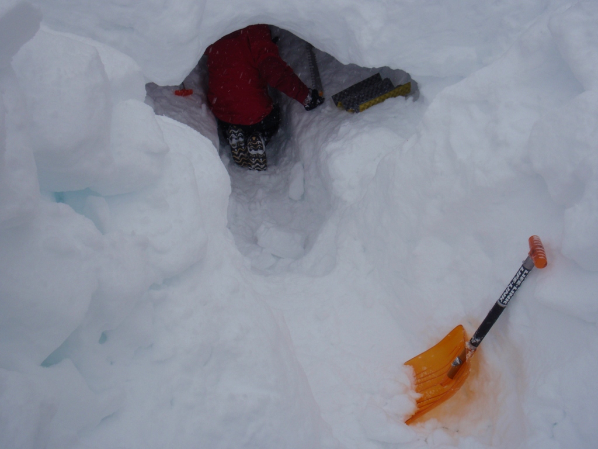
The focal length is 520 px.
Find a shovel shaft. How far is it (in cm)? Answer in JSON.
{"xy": [501, 303], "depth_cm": 171.0}
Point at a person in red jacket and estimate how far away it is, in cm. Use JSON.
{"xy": [250, 92], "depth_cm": 300.3}
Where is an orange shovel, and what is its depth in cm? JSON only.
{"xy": [456, 346], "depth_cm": 185.5}
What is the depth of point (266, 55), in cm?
288.2
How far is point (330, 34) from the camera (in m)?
2.170
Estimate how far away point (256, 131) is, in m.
3.121
